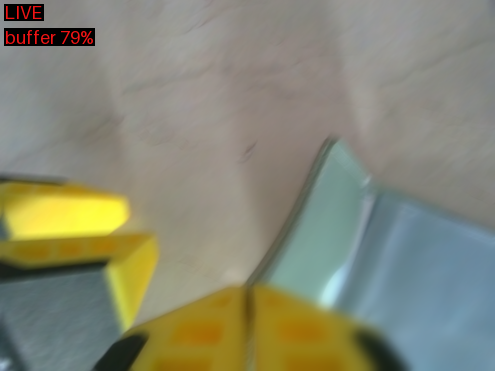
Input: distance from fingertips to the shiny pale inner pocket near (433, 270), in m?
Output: 0.083 meters
